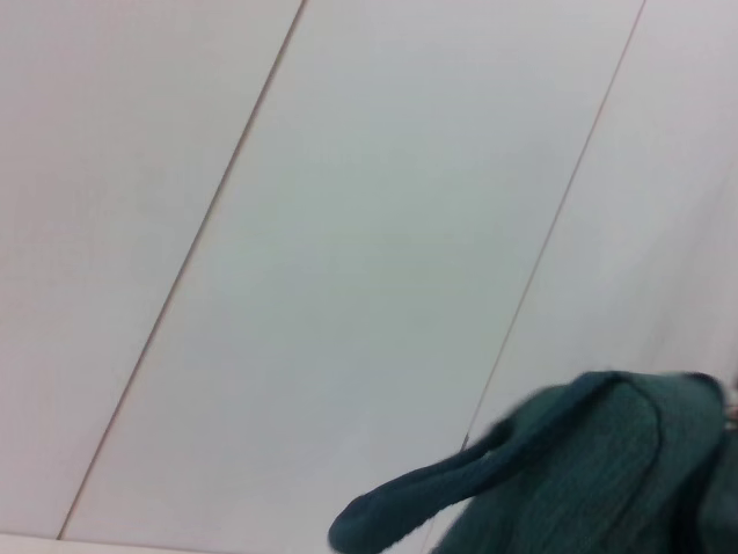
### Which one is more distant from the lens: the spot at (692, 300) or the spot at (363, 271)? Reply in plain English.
The spot at (692, 300), by depth.

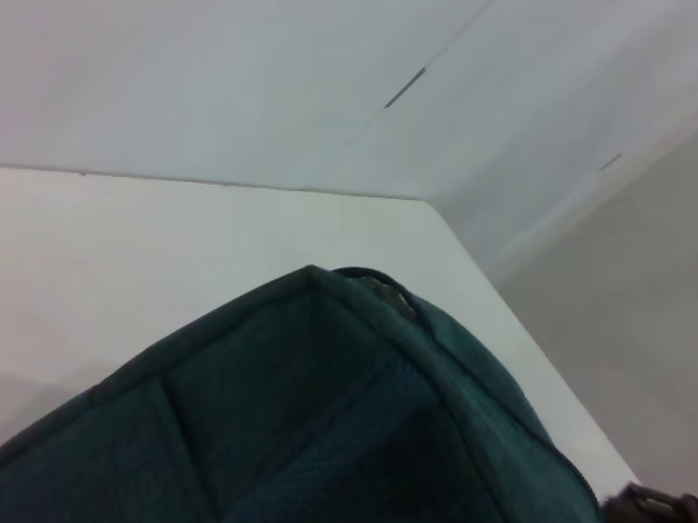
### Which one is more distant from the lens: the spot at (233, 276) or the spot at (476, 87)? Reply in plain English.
The spot at (476, 87), by depth.

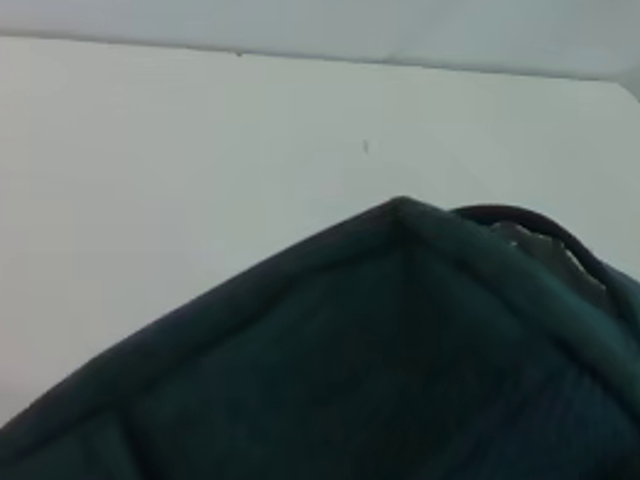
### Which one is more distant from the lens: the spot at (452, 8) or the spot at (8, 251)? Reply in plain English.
The spot at (452, 8), by depth.

